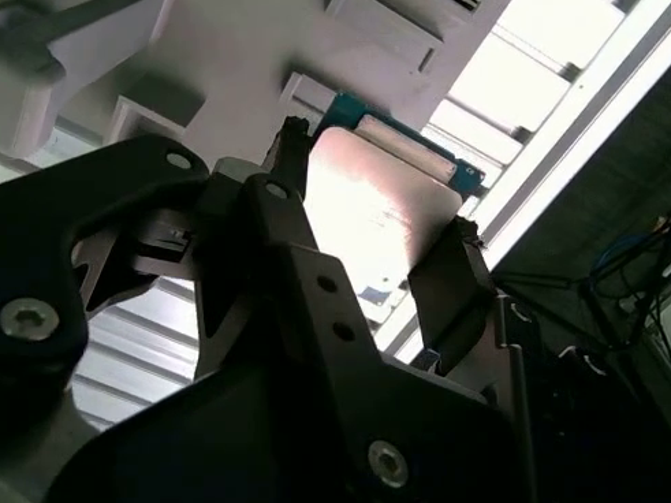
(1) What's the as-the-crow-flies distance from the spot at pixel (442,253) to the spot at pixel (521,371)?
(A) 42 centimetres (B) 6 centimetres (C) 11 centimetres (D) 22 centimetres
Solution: B
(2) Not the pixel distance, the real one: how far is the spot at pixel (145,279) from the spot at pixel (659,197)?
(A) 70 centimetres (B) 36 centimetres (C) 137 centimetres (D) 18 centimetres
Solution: C
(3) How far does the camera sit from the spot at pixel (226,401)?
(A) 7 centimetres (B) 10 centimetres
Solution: A
